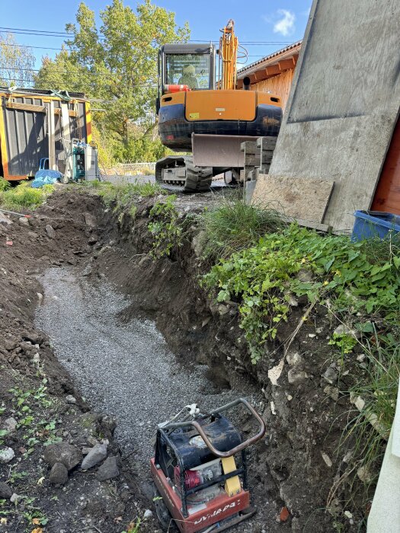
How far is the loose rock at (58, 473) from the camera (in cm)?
228.2
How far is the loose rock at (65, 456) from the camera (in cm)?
240.0
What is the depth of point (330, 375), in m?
2.06
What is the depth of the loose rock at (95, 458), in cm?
250.0
